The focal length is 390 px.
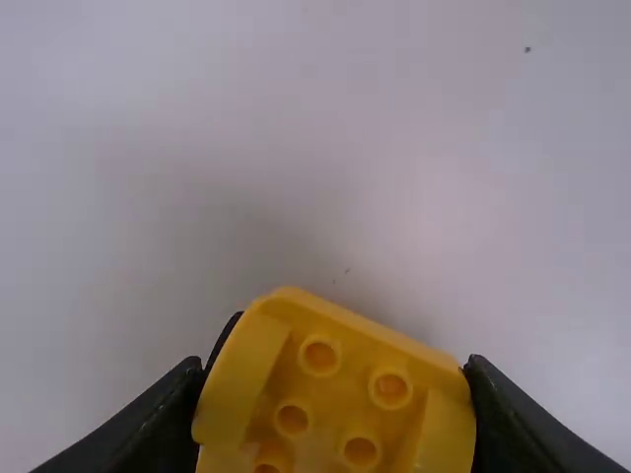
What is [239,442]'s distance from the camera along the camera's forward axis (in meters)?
0.081

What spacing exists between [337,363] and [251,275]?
44 millimetres

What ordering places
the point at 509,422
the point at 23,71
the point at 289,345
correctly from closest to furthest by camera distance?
the point at 509,422 → the point at 289,345 → the point at 23,71

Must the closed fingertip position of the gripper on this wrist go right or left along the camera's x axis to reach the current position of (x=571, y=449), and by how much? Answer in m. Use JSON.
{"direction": "right", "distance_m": 0.036}

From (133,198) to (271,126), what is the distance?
4.6cm

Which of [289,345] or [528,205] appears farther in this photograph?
[528,205]

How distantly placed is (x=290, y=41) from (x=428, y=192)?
6.0 cm

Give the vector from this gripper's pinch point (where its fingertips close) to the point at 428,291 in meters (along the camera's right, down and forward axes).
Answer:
(0.032, -0.019, 0.024)

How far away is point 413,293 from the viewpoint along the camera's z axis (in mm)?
119

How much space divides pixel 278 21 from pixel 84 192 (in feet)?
0.248

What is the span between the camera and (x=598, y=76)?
115 millimetres

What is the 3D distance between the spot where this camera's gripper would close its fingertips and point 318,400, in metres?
0.011

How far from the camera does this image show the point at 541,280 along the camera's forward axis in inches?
4.72

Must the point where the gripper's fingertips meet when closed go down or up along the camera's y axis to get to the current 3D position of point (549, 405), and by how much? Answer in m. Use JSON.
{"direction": "down", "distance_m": 0.019}

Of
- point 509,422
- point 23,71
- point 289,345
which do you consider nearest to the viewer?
point 509,422

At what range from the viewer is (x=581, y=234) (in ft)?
0.390

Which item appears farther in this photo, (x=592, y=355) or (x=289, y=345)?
(x=592, y=355)

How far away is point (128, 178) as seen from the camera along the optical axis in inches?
4.43

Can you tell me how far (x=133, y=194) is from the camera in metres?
0.113

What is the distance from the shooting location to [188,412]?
0.270ft

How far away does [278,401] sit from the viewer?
0.277ft

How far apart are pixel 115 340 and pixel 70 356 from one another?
0.015 m

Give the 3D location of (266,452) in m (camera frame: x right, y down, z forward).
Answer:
(-0.013, 0.047, 0.084)

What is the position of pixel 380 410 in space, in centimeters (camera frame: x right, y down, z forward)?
(1.2, 3.7, 8.4)

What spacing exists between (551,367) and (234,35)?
0.141m

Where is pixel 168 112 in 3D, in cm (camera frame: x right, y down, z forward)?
(-4.5, -3.7, 11.1)

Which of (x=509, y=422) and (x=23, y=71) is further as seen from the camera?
(x=23, y=71)
